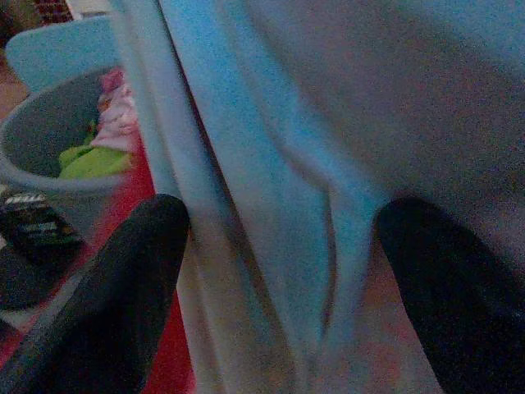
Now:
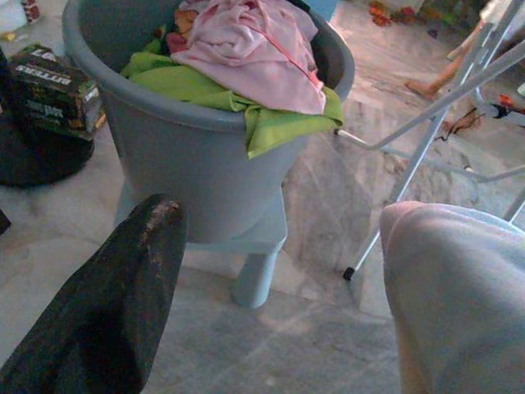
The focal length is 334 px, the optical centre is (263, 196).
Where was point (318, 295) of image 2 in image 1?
hidden
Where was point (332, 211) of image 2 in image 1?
hidden
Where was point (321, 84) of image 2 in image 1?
hidden
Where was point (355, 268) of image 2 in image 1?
hidden
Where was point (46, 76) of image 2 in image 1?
[36, 198]
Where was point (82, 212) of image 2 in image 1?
hidden
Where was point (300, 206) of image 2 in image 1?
hidden
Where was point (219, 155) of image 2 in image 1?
hidden
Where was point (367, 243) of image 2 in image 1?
hidden
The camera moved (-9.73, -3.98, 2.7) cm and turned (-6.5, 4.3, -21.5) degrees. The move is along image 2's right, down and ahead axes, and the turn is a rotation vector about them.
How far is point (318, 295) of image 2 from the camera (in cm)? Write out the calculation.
Match in image 1: hidden, so can't triangulate
Estimated depth ≈ 85.3 cm
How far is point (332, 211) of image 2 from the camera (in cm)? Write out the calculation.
Match in image 1: hidden, so can't triangulate
Estimated depth ≈ 102.5 cm
